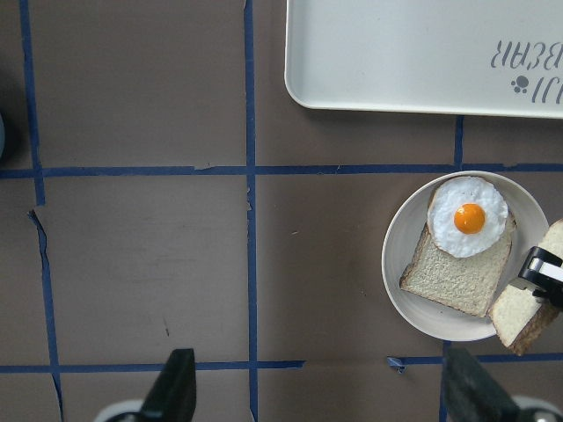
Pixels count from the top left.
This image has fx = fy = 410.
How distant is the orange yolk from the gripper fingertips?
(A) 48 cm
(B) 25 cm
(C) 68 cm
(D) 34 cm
D

